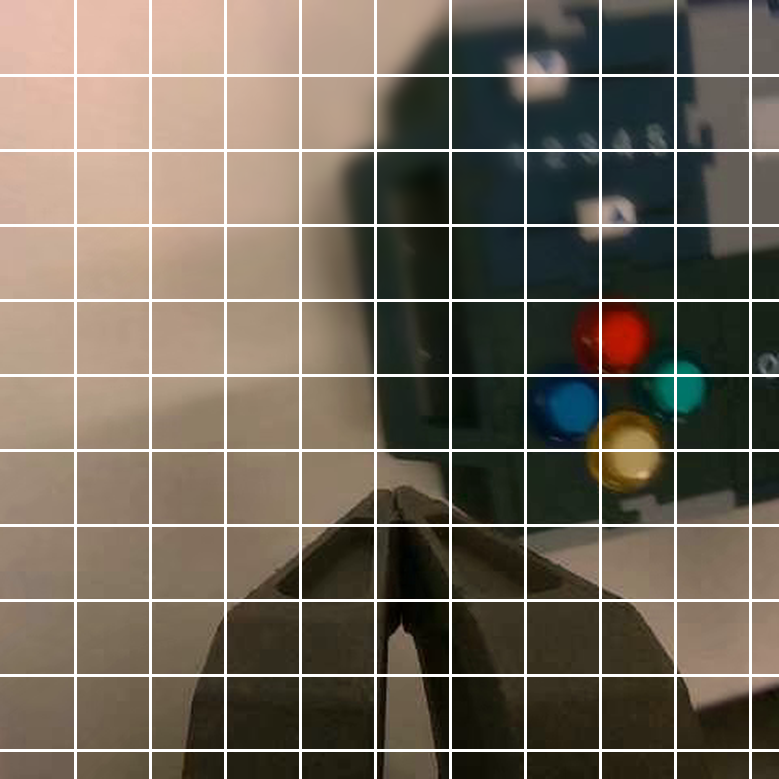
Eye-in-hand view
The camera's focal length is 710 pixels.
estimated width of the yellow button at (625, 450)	3.0 cm
